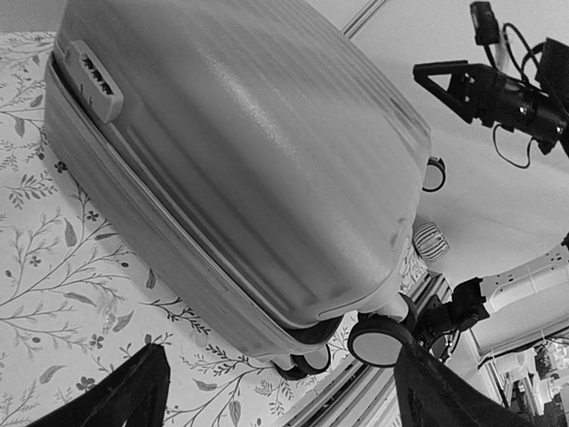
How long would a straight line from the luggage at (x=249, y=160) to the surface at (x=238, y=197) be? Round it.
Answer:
3 cm
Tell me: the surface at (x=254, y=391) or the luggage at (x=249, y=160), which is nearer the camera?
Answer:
The luggage at (x=249, y=160)
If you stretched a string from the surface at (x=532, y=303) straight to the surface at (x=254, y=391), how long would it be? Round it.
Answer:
75 cm
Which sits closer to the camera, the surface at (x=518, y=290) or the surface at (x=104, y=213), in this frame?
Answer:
The surface at (x=104, y=213)
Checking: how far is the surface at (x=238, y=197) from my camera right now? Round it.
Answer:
20 cm
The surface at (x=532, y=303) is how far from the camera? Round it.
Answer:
59 cm
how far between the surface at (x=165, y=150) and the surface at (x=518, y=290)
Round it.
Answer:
60 cm
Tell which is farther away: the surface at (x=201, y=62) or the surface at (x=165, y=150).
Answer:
The surface at (x=165, y=150)
